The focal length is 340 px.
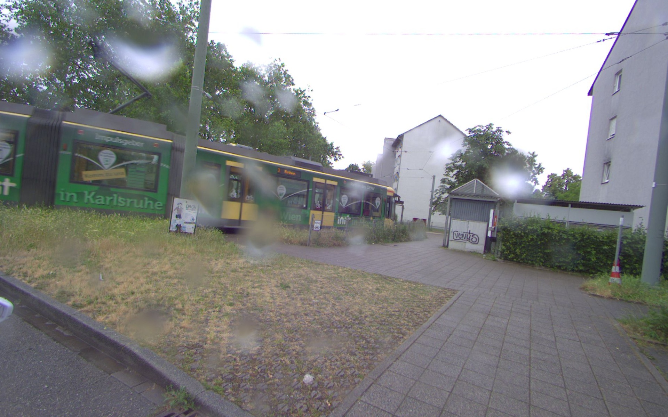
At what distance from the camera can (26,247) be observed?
6.15 meters

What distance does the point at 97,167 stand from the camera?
1048cm

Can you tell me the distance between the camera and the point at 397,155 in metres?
59.8

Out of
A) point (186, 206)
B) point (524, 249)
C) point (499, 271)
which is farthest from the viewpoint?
point (524, 249)

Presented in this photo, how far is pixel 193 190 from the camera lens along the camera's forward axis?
933 centimetres

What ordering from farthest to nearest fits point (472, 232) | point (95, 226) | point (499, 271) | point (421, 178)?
point (421, 178), point (472, 232), point (499, 271), point (95, 226)

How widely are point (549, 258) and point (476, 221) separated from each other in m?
4.01

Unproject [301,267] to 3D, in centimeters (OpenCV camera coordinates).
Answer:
(-77, 109, 778)

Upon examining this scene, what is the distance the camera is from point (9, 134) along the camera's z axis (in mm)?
9603

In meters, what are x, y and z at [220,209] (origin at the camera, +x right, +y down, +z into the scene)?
(-4.27, -0.29, 12.75)

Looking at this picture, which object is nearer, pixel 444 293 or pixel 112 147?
pixel 444 293

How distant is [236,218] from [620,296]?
38.5 feet

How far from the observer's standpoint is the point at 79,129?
33.7ft

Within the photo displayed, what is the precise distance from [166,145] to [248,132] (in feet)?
97.5

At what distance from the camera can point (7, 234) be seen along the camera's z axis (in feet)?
21.1

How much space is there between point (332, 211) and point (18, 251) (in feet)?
38.8

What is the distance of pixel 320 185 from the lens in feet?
61.7

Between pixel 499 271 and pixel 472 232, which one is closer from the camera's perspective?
pixel 499 271

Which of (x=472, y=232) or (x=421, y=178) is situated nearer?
(x=472, y=232)

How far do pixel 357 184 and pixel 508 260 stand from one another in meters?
7.93

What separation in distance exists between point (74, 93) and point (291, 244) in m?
26.2

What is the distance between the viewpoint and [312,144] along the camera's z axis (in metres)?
46.0

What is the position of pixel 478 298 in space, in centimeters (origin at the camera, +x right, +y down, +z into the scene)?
(273, 149, 655)
